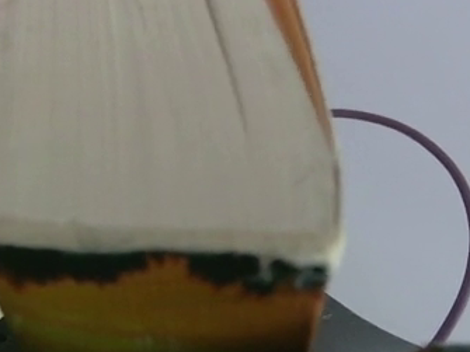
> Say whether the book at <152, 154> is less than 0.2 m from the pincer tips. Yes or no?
yes
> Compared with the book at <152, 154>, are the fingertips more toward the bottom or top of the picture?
bottom
